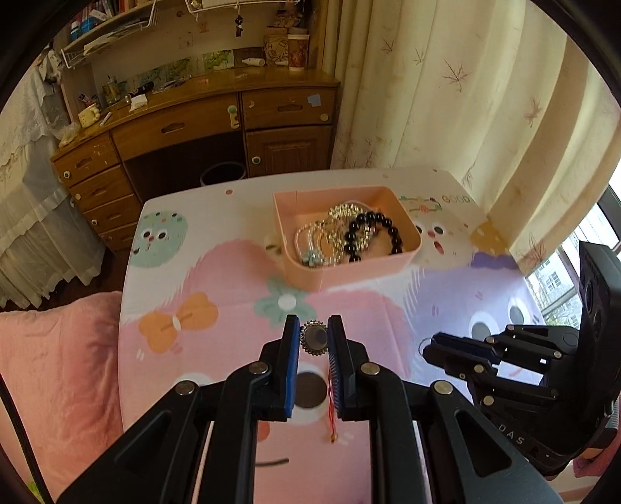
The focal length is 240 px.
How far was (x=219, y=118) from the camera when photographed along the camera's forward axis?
0.661m

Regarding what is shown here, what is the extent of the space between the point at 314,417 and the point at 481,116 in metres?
0.592

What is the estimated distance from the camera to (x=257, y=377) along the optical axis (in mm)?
73

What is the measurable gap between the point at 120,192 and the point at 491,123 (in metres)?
1.218

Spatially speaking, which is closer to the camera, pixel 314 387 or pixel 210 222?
pixel 314 387

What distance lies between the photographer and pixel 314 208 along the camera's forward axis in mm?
348

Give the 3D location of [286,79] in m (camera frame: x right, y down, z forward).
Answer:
(-0.080, -0.641, 0.648)

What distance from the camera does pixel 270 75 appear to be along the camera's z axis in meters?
0.682

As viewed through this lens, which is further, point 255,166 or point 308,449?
point 255,166

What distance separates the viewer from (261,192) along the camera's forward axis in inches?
15.02

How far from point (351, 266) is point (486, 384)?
18.3cm

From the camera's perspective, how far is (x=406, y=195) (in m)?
0.404

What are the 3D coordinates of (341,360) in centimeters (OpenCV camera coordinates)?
(1.2, 3.7, 8.5)

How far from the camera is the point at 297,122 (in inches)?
29.88

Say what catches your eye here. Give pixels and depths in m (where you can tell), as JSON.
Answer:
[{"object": "counter", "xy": [217, 271], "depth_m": 0.293}, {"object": "black bead bracelet", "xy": [373, 233]}, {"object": "grey stone", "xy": [314, 338], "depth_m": 0.123}, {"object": "pink open box", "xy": [408, 255], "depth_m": 0.271}, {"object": "wooden desk", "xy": [186, 124], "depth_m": 0.636}, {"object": "cream leaf-patterned curtain", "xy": [446, 97], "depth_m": 0.326}]

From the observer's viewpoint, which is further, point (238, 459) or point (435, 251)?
point (435, 251)

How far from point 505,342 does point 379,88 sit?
634 millimetres

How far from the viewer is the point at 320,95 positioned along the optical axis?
0.681m
